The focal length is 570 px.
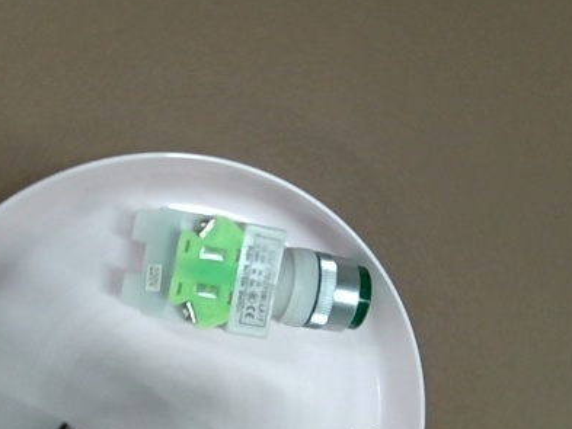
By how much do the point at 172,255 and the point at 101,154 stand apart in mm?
49

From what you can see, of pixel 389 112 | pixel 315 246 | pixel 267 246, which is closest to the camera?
pixel 267 246

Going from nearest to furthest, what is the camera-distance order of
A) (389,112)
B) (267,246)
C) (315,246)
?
(267,246) → (315,246) → (389,112)

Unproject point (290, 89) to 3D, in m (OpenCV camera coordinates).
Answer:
(0.001, -0.047, 0.216)

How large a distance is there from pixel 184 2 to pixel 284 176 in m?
0.074

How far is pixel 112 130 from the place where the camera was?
198 millimetres

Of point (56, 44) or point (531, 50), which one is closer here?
point (56, 44)

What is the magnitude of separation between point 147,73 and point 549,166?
0.166m

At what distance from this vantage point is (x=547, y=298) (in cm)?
24.4

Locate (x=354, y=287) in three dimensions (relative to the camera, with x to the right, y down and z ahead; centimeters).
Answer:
(2.2, 2.4, 19.0)

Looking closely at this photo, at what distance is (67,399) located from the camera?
19.0cm

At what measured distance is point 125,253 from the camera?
0.195 m

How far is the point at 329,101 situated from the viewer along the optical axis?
22.0 centimetres

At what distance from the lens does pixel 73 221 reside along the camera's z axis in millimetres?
188

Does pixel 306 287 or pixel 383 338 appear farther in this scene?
pixel 383 338

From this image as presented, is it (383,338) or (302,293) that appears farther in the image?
(383,338)

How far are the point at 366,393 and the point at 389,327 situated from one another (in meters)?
0.028

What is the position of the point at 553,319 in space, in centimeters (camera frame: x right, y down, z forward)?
(11.0, 4.4, 24.5)

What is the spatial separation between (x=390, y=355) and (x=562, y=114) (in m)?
0.125

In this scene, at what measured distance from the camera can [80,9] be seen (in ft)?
0.642

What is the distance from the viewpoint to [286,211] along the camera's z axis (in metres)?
0.200

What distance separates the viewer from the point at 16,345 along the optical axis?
18.5cm

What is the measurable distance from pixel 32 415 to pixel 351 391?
0.117m
